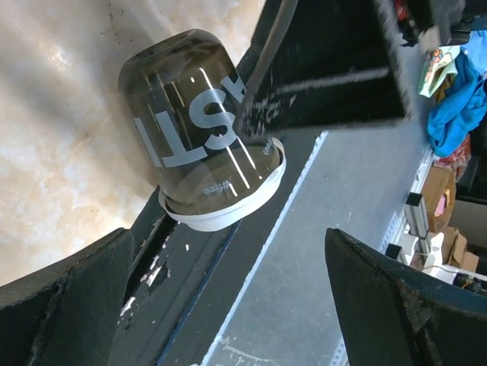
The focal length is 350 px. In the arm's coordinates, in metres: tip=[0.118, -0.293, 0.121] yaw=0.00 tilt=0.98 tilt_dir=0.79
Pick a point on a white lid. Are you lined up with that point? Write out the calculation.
White lid: pixel (208, 222)
Where the gripper would land if lowered straight down: (103, 195)
Gap right in the picture: about 0.032 m
Gap up in the picture: about -0.010 m
Picture right, in the arm's axes = (cos(yaw), sin(yaw)) = (cos(0.00), sin(0.00)) = (1.000, 0.000)
Picture up, in the arm's axes = (-sin(yaw), cos(yaw)) = (0.000, 1.000)
Move = gap right * picture right + gap up * picture up = 0.032 * (1.000, 0.000) + (-0.010) * (0.000, 1.000) = (0.032, -0.010) m
New position = tip + move = (0.118, -0.293) + (0.032, -0.010) = (0.150, -0.303) m
Distance to move = sqrt(0.032^2 + (-0.010)^2) = 0.034 m
Lined up (within 0.02 m)? 0.034 >= 0.02, so no
